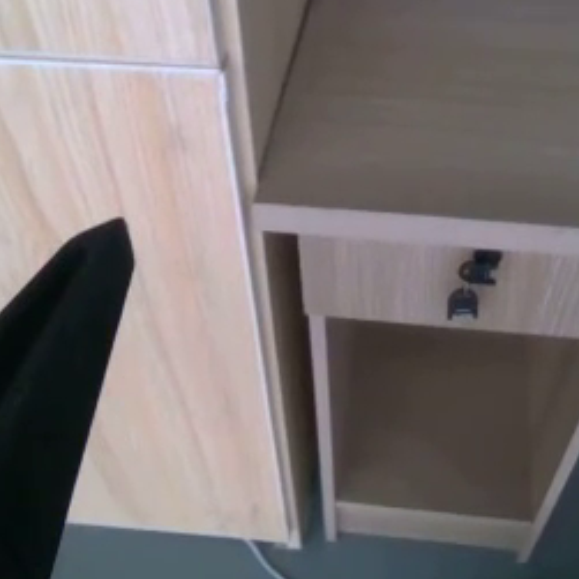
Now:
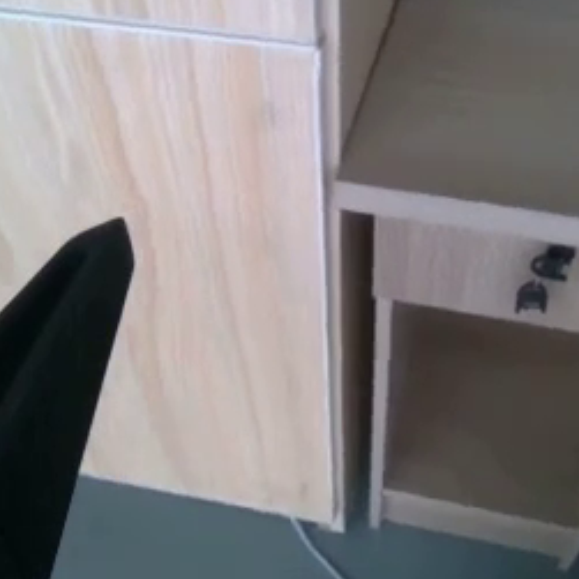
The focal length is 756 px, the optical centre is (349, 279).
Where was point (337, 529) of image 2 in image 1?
[294, 547]
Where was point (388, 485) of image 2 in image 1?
[341, 498]
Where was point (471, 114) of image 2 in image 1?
[388, 123]
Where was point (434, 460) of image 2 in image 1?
[385, 469]
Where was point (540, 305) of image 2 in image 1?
[472, 310]
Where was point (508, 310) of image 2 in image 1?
[441, 317]
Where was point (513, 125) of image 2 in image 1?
[431, 132]
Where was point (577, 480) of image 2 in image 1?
[528, 474]
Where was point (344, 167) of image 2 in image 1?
[262, 188]
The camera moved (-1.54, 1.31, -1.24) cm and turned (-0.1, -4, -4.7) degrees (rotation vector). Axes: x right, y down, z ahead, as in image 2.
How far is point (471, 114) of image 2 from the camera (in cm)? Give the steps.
Same point in image 1: (388, 123)
Lens distortion: small
Corrected for the turn = (388, 123) rotated by (0.1, 4, 4.7) degrees = (454, 127)
Disparity in x = 454 − 471 = -17 px
Pixels from centre = 454 − 349 = 105 px
Depth = (focal length × move right − pixels from centre × move ahead) / disparity = (756 × (-1.54) − 105 × (-1.24)) / (-17) = (-1164.24 − (-130.2)) / (-17) = -1034.04 / (-17) = 60.8 cm
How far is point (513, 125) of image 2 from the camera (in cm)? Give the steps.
Same point in image 1: (431, 132)
Lens distortion: small
Corrected for the turn = (431, 132) rotated by (0.1, 4, 4.7) degrees = (497, 139)
Disparity in x = 497 − 513 = -16 px
Pixels from centre = 497 − 349 = 148 px
Depth = (focal length × move right − pixels from centre × move ahead) / disparity = (756 × (-1.54) − 148 × (-1.24)) / (-16) = (-1164.24 − (-183.52)) / (-16) = -980.72 / (-16) = 61.3 cm
